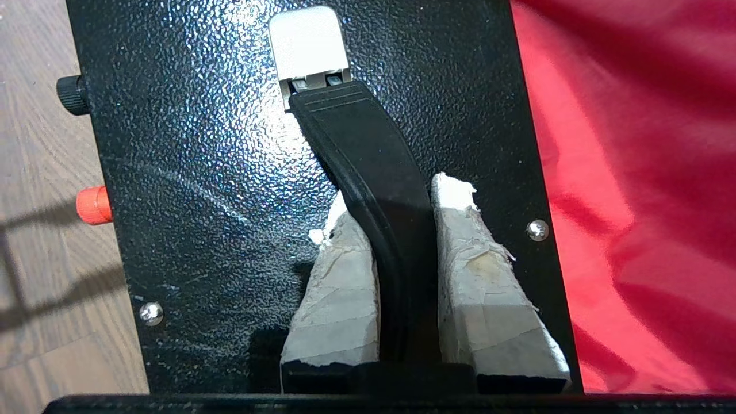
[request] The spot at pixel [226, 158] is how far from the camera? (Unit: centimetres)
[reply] About 14.8 centimetres.
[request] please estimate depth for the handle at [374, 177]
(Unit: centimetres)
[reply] About 11.9 centimetres.
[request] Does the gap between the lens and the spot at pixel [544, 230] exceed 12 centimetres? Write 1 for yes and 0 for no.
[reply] 1
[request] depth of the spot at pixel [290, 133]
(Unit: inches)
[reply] About 5.9 inches.
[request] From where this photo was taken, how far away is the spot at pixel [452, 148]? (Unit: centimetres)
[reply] About 15.8 centimetres.
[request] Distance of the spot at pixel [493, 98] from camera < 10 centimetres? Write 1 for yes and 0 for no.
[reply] 0
